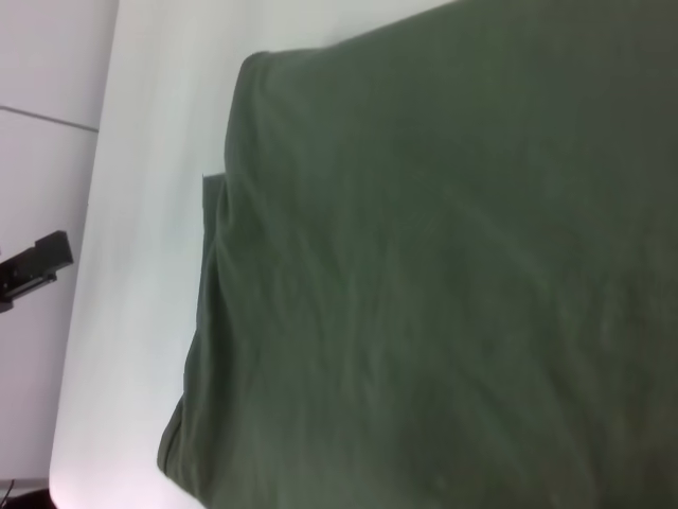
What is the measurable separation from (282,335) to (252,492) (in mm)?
85

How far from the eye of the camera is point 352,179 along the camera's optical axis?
300 millimetres

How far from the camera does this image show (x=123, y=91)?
65.9cm

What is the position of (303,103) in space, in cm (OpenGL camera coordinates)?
(-2.2, 8.1, -33.9)

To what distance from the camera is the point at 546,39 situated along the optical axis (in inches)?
8.61

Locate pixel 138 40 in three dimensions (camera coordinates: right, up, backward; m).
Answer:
(-0.203, 0.213, -0.637)

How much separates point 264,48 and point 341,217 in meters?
0.16

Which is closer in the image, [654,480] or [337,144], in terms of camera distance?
[654,480]

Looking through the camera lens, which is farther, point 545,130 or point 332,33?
point 332,33

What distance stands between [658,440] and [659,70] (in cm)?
10.4

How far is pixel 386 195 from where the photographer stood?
0.914 feet

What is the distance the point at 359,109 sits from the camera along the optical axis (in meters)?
0.30

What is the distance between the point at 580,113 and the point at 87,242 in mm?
619

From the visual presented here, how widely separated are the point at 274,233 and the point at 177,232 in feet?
0.56

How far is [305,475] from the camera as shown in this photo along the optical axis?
306 mm

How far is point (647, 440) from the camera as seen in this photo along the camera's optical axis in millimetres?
179

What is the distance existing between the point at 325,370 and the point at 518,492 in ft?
0.38

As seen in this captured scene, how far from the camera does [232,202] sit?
14.78 inches

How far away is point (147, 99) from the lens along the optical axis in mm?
592

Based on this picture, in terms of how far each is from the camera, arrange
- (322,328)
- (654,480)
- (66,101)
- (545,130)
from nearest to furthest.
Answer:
(654,480) < (545,130) < (322,328) < (66,101)

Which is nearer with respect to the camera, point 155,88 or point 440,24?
point 440,24

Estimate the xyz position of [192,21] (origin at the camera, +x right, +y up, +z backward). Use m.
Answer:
(-0.123, 0.189, -0.520)

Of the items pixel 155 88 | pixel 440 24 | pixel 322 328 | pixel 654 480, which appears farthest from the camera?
pixel 155 88
